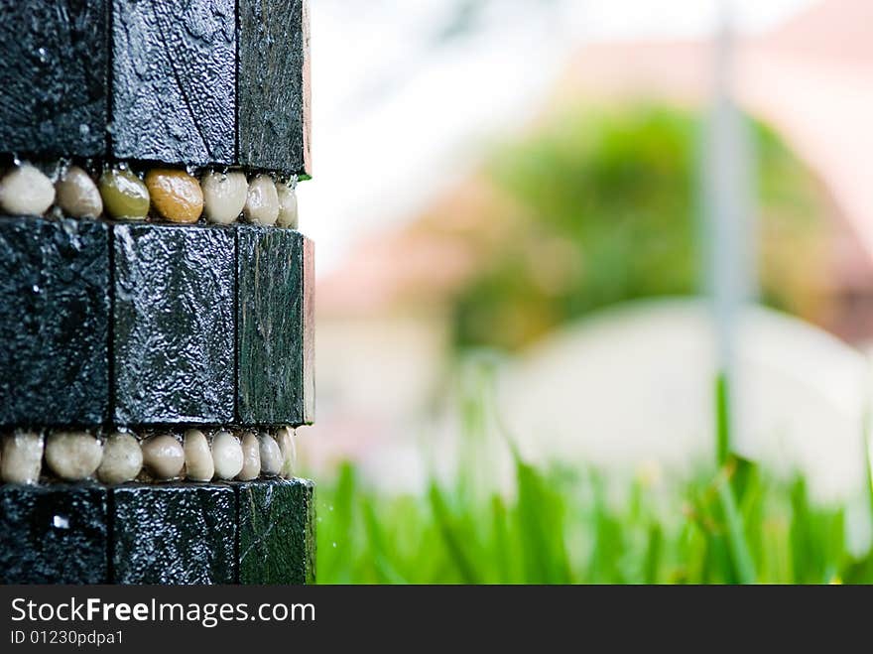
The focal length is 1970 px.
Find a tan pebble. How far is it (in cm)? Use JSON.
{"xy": [175, 195], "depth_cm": 79.5}
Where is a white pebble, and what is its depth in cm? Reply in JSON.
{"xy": [73, 455], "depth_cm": 77.1}
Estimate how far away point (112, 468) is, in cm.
77.9
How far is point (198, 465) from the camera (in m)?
0.80
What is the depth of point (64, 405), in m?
0.76
